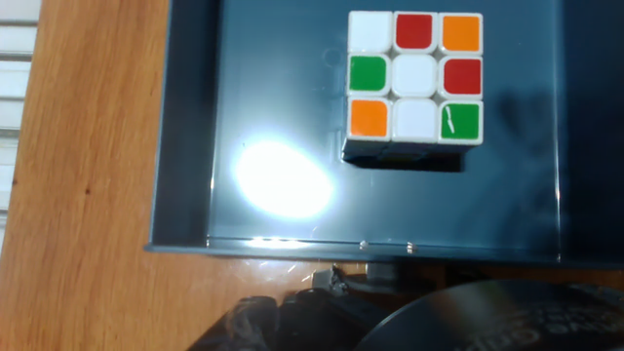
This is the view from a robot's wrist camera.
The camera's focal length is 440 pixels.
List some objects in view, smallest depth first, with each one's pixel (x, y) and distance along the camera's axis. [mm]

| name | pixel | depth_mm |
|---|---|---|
| rubik's cube | [414, 79] | 179 |
| dark blue tray | [250, 164] | 236 |

